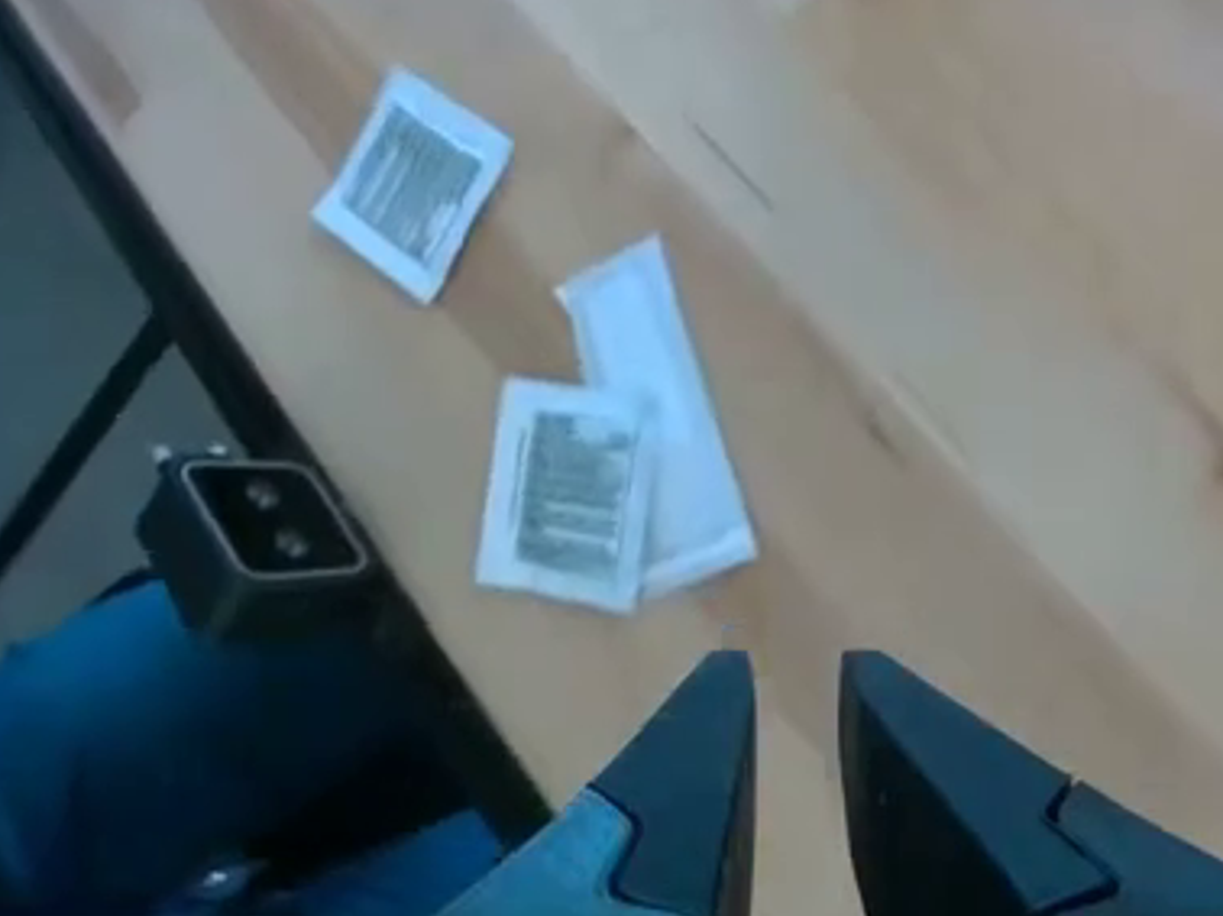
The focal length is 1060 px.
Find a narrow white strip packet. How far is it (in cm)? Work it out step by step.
Pixel: (639, 357)
Opposite edges: (608, 260), (704, 580)
Span in the image = √((704 - 608)² + (580 - 260)²) = 334 px
True span ≈ 9.0 cm
Distance = focal length × true span / span in the image = 1060 × 9.0 / 334 = 28.6 cm
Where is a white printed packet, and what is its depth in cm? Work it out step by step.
Pixel: (409, 195)
Opposite edges: (371, 260), (457, 104)
Span in the image = √((457 - 371)² + (260 - 104)²) = 178 px
True span ≈ 5.2 cm
Distance = focal length × true span / span in the image = 1060 × 5.2 / 178 = 31.0 cm
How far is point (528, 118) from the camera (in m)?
0.296
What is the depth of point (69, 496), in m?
1.682
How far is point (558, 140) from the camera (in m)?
0.292
